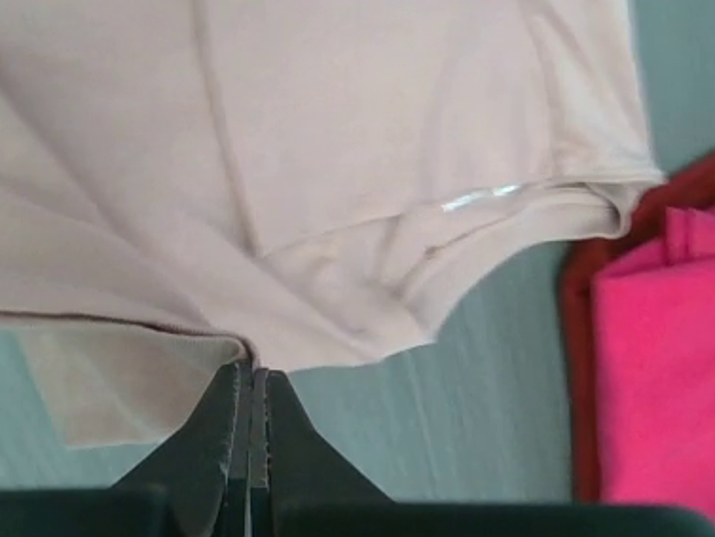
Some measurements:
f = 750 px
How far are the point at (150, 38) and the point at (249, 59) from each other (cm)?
~4.2cm
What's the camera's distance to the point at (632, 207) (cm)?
~43.9cm
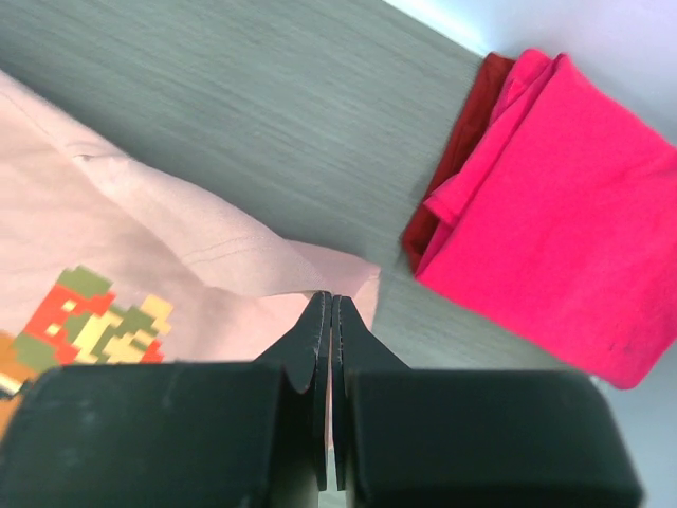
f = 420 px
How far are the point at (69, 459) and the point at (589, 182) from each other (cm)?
~38.9cm
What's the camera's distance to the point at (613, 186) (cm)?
~33.8cm
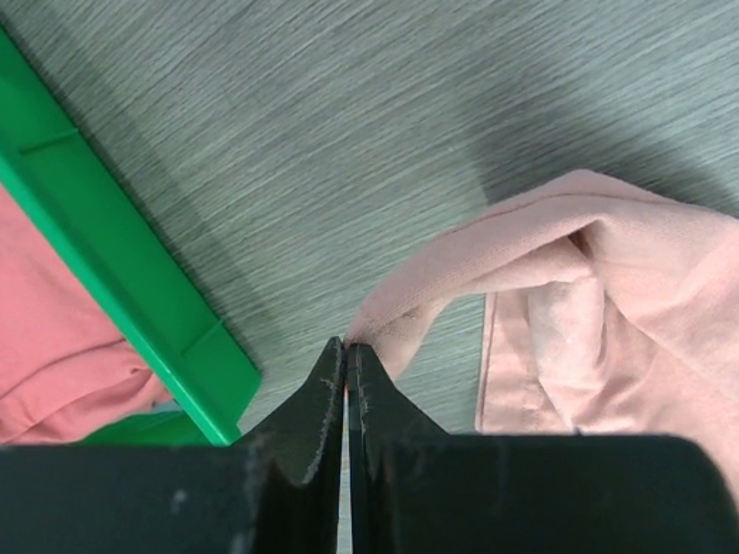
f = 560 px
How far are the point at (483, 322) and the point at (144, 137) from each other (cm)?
~19.5cm
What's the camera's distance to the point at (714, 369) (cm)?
~21.8cm
